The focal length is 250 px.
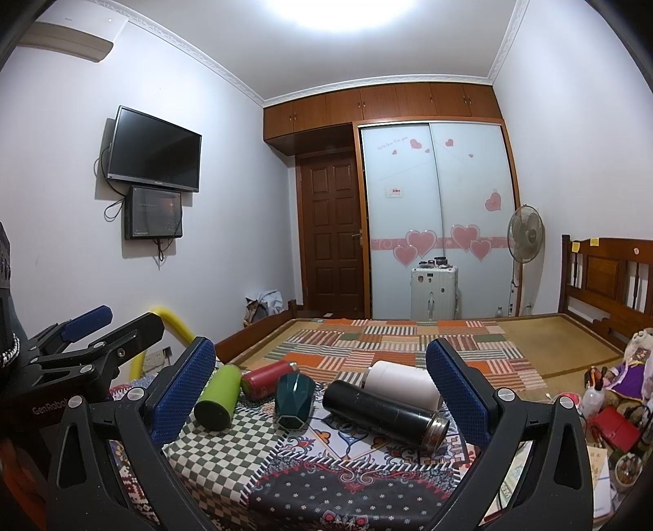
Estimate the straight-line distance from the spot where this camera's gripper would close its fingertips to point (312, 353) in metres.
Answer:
1.05

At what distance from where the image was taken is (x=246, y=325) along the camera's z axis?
213.0cm

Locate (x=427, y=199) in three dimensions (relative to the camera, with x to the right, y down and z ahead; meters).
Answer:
(0.985, -0.643, 2.075)

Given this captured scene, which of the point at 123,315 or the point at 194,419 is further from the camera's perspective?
the point at 123,315

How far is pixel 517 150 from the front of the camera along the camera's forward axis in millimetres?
1576

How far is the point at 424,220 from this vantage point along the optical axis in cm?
210.8

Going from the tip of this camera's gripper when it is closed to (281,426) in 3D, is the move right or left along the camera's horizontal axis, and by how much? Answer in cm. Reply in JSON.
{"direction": "left", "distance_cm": 6.3}

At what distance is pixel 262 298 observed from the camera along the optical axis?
217.2 centimetres

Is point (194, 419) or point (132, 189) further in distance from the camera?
point (132, 189)

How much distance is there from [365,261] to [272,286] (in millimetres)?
1035

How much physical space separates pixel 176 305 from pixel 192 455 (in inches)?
53.96

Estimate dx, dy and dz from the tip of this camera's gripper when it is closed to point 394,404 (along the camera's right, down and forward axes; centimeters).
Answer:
(10.9, 15.8, 19.3)

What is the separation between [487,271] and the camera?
193.4 cm

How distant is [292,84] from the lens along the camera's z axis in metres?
2.09

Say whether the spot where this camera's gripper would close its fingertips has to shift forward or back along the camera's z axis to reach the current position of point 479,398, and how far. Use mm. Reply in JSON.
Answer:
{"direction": "back", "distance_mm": 61}

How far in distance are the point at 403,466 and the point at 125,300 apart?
1.42 metres

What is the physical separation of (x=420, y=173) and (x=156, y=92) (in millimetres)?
2247

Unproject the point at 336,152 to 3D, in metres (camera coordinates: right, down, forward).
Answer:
(0.222, -1.461, 2.888)

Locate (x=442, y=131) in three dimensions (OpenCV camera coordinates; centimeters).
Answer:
(116.9, -132.0, 191.5)

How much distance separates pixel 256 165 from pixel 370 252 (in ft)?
4.73

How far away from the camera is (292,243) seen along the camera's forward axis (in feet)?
10.48

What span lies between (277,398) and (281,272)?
8.430 ft

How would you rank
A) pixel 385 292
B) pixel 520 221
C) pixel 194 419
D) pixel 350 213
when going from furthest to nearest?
pixel 350 213 > pixel 385 292 > pixel 520 221 > pixel 194 419

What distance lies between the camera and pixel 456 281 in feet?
5.88

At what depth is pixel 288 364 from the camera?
51.5cm

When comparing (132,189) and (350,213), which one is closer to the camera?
(132,189)

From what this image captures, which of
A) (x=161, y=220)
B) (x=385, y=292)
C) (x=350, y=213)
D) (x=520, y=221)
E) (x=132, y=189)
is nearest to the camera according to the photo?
(x=132, y=189)
